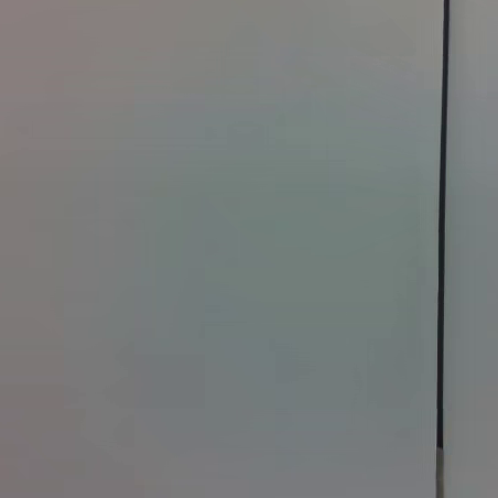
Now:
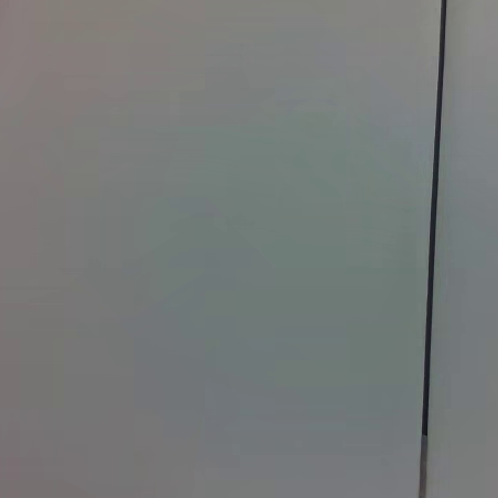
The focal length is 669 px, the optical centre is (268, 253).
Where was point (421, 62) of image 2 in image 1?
[424, 36]
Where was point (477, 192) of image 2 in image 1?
[489, 176]
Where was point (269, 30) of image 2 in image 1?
[256, 5]
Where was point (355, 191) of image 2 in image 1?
[355, 178]
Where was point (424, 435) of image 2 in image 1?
[439, 448]
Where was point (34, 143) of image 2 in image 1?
[2, 135]
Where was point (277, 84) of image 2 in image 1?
[266, 64]
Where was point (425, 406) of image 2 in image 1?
[439, 413]
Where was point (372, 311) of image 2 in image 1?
[378, 309]
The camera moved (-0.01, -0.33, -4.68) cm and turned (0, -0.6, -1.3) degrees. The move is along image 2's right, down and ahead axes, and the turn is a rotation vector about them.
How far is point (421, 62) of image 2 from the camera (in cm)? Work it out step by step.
In image 1: (424, 36)
Lens distortion: small
Without the rotation = (424, 36) rotated by (0, 0.6, 1.3) degrees = (436, 39)
Shift in y = 39 - 62 = -23 px
Pixels from centre = 39 - 253 = -214 px
Depth = (focal length * move down - pixels from centre * move ahead) / shift = (669 * (-0.33) - (-214) * (-4.68)) / (-23) = (-220.77 - 1001.52) / (-23) = -1222.29 / (-23) = 53.1 cm
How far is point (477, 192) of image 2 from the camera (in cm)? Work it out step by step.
In image 1: (489, 176)
Lens distortion: small
Without the rotation = (489, 176) rotated by (0, 0.6, 1.3) degrees = (498, 181)
Shift in x = 498 - 477 = 21 px
Pixels from centre = 498 - 268 = 230 px
Depth = (focal length * move right - pixels from centre * move ahead) / shift = (669 * (-0.01) - 230 * (-4.68)) / 21 = (-6.69 - (-1076.4)) / 21 = 1069.71 / 21 = 50.9 cm
